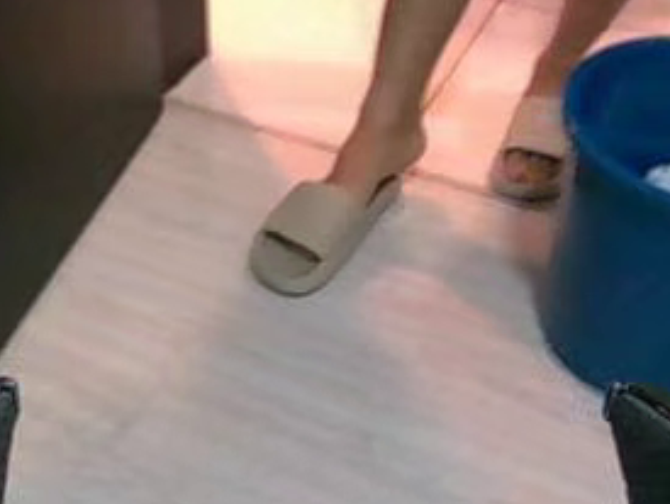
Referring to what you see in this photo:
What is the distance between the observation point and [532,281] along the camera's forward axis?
109.5 centimetres

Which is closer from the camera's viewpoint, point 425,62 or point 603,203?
point 603,203

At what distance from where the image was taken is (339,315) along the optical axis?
103.9cm

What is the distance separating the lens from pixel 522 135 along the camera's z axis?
1.206 m

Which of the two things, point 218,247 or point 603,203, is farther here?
point 218,247

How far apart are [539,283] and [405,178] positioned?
0.217 metres

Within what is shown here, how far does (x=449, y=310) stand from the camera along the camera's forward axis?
1.054 meters

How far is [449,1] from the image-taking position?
40.81 inches

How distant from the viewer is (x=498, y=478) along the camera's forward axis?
905mm

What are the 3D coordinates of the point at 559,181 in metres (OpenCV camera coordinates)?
(0.255, -0.080, 1.183)

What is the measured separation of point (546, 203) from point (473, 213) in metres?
0.088

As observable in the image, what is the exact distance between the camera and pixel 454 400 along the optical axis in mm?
967

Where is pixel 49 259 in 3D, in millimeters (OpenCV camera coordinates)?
(-306, 8, 1040)

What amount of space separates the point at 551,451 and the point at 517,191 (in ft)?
1.187

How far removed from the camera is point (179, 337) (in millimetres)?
1005

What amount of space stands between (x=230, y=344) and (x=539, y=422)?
0.309 meters

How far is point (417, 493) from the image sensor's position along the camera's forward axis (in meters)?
0.888

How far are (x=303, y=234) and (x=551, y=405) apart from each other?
304mm

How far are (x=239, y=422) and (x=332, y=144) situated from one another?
445 mm

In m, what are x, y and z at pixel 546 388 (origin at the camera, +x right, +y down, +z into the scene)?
(0.203, 0.133, 0.984)

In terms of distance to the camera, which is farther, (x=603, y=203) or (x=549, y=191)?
(x=549, y=191)
